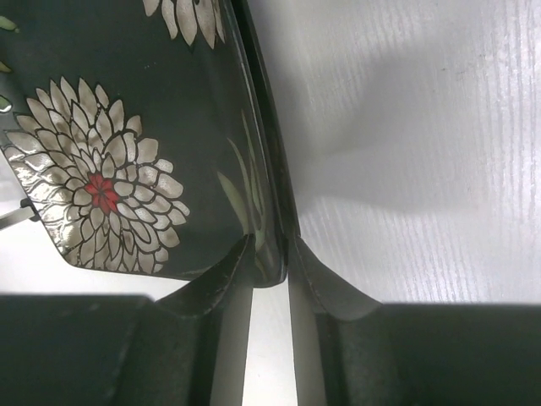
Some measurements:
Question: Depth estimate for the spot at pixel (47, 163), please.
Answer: around 221 millimeters

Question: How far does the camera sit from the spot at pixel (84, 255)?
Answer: around 238 millimeters

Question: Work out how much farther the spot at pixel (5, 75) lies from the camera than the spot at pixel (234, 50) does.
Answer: around 71 millimeters

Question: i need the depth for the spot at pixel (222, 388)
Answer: around 76 millimeters

